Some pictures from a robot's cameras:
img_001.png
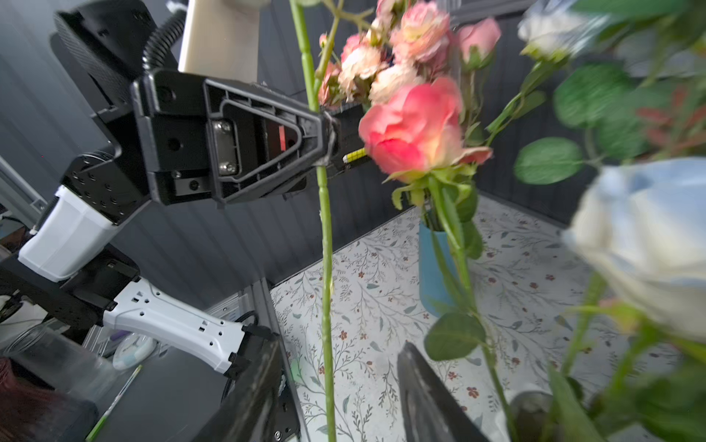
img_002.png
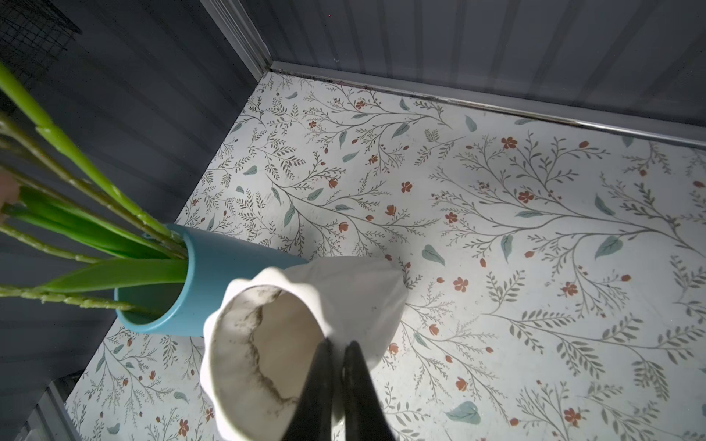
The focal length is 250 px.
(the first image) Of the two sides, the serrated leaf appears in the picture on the right.
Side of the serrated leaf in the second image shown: right.
